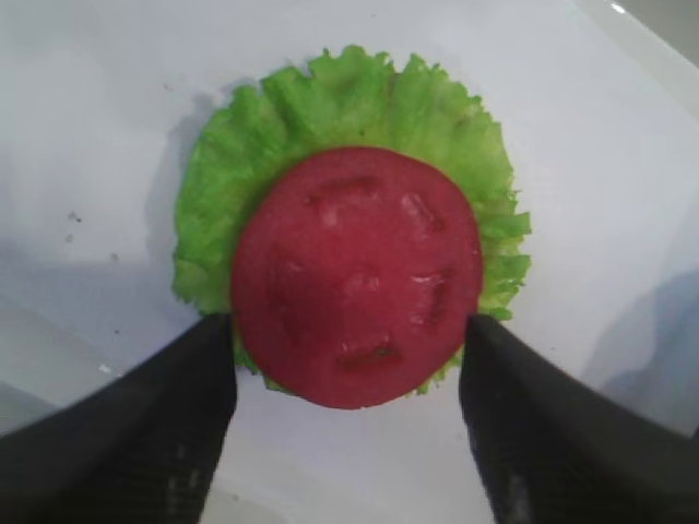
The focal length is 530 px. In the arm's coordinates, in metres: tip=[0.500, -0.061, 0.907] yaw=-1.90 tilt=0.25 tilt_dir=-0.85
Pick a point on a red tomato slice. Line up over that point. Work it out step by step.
Red tomato slice: at (355, 278)
Spot straight below the gripper: (335, 310)
Offset right in the image ≈ 0.006 m
Offset up in the image ≈ 0.010 m
Image right, in the arm's axes = (cos(yaw), sin(yaw)) = (cos(-1.90), sin(-1.90)) = (-0.323, -0.946)
Image up, in the arm's axes = (-sin(yaw), cos(yaw)) = (0.946, -0.323)
Move = offset right · image right + offset up · image up = 0.006 · (-0.323, -0.946) + 0.010 · (0.946, -0.323) = (0.008, -0.009) m
New position = tip + move = (0.500, -0.061) + (0.008, -0.009) = (0.508, -0.070) m
Length of the move = √(0.008² + (-0.009)²) = 0.012 m
Lined up before the move (within 0.02 m)? 0.012 < 0.02, so yes
